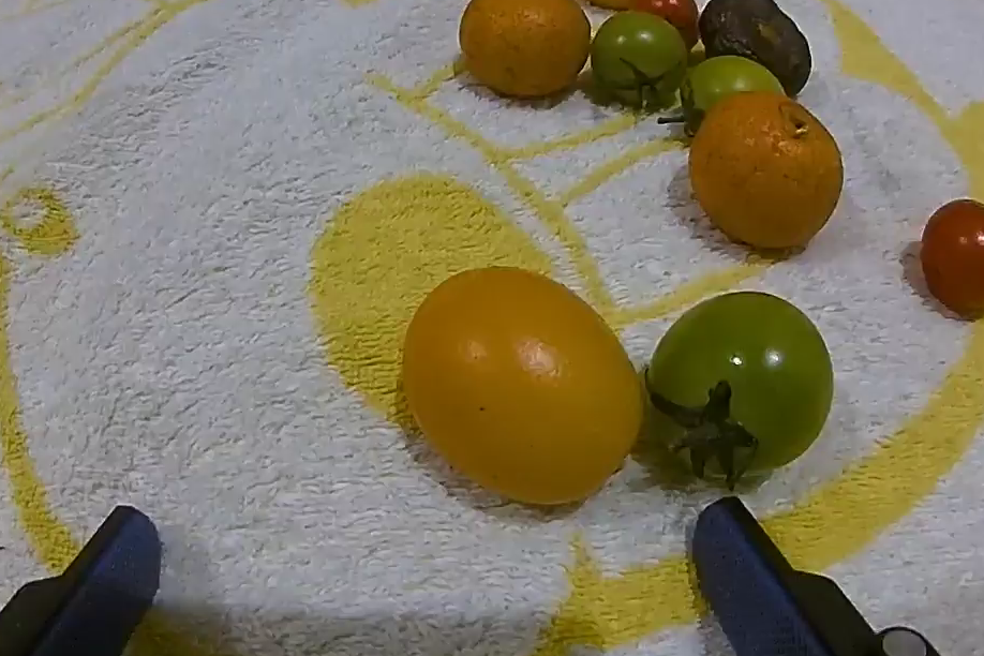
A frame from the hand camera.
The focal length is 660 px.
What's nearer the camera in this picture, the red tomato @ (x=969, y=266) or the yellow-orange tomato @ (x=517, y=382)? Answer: yellow-orange tomato
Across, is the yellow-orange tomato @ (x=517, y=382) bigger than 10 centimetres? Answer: no
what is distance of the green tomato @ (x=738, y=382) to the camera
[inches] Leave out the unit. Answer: 3.7
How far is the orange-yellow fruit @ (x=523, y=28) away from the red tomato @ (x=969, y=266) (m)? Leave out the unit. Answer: 0.134
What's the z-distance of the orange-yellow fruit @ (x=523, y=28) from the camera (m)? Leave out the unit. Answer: 0.169
